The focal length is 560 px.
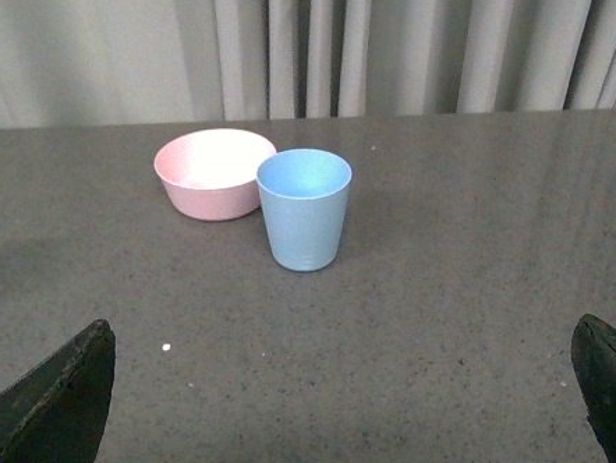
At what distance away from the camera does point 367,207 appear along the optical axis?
1.810 ft

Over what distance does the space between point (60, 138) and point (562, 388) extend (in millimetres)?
602

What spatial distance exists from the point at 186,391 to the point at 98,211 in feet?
0.820

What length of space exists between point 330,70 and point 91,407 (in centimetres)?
64.5

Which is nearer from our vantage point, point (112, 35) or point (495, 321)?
point (495, 321)

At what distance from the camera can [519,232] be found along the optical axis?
51.7cm

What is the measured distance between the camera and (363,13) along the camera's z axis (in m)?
0.628

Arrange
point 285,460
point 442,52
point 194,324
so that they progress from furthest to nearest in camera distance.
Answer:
point 442,52 > point 194,324 > point 285,460

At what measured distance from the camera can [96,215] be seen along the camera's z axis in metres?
0.539

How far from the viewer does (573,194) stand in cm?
56.8

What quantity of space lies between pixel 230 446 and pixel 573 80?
0.639 meters

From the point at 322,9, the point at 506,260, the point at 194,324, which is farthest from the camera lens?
the point at 322,9

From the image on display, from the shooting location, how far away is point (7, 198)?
566 mm

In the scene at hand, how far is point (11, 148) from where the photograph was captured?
0.654 metres

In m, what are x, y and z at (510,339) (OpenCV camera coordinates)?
(0.147, 0.078, 0.409)

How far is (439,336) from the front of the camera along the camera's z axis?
16.21 inches

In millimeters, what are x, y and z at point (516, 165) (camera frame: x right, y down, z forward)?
(232, -74, 620)

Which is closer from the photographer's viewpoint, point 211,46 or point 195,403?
point 195,403

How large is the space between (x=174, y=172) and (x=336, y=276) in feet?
0.687

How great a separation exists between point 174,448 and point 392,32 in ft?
1.755

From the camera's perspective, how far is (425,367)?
1.276ft

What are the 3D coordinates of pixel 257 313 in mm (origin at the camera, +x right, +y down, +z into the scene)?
(-39, 63, 431)

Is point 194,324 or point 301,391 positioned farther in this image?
point 194,324
